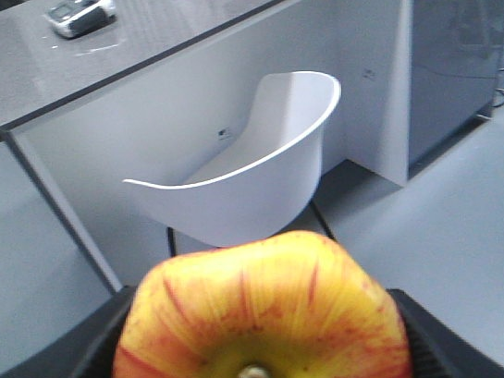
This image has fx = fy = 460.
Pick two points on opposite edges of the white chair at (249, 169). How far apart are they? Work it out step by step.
Real size ≈ 50.5 cm
Edge pixels: (170, 228), (336, 106)
Apparent size = sqrt((336 - 170)^2 + (228 - 106)^2) = 206 px
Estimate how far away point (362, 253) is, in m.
1.671
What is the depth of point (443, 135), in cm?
194.6
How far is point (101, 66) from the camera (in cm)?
96.2
